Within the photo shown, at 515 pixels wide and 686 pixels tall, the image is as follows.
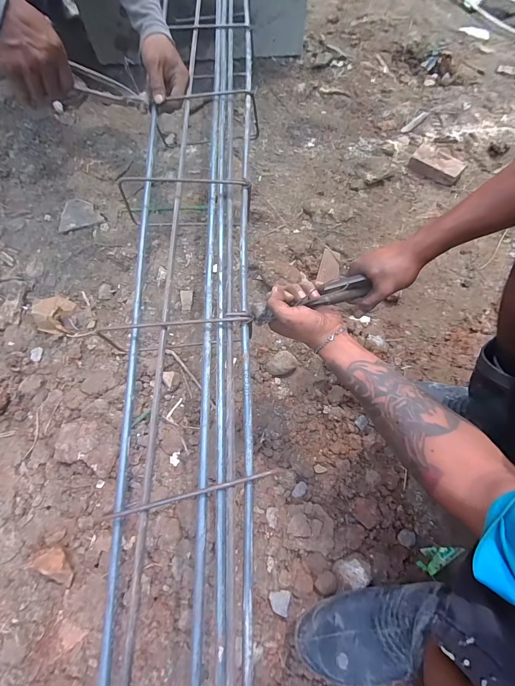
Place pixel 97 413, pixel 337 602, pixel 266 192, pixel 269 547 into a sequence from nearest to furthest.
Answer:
pixel 337 602 < pixel 269 547 < pixel 97 413 < pixel 266 192

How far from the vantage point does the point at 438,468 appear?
0.973 feet

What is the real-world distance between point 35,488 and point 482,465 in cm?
62.8

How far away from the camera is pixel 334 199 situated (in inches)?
30.19

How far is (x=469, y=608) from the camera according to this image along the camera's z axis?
0.208 metres

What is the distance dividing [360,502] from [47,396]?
592 mm

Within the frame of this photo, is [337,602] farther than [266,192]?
No

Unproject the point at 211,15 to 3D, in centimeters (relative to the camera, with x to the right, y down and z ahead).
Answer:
(-11.7, -84.2, 83.1)

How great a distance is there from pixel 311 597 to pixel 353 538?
0.343 ft

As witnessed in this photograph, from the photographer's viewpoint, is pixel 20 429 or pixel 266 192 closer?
pixel 20 429

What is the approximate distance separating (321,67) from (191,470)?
1.166 metres

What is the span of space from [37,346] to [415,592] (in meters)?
0.759

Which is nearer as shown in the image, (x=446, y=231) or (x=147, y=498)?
(x=147, y=498)

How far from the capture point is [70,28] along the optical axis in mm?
1010

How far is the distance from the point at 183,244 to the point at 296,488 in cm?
55.5

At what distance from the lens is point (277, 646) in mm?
464

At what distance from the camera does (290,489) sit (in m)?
0.555

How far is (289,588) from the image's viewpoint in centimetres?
48.2

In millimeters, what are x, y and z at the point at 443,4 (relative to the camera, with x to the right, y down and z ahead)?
(667, -1210, 1155)

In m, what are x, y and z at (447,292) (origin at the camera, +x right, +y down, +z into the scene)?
(0.395, -0.105, 0.671)

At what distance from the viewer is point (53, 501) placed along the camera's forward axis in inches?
20.62

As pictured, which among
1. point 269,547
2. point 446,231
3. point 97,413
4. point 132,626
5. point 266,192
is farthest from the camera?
point 266,192

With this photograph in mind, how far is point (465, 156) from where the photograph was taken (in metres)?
0.839
